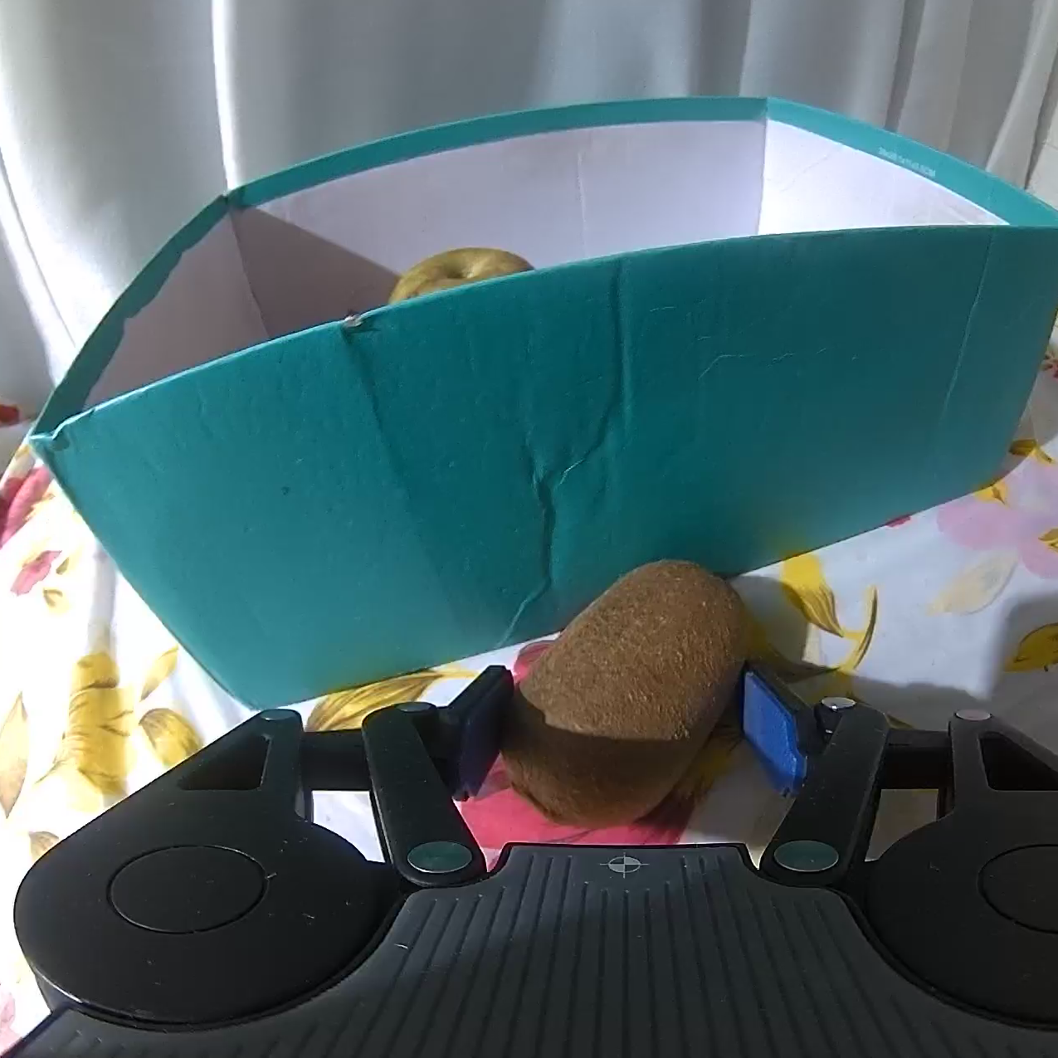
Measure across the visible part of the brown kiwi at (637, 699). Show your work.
Physical span ≈ 4.0 cm
Opposite edges: (557, 640), (700, 746)
Span in pixels = √((700 − 557)² + (746 − 640)²) = 178 px
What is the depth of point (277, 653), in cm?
14.3
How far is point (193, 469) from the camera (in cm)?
9.9
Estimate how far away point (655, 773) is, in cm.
11.7
